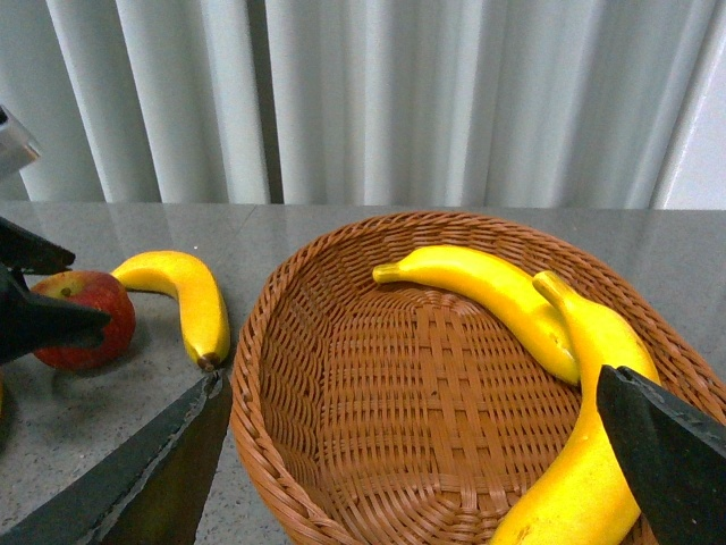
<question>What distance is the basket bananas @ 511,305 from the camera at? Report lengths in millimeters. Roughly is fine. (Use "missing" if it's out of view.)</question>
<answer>around 332 millimetres</answer>
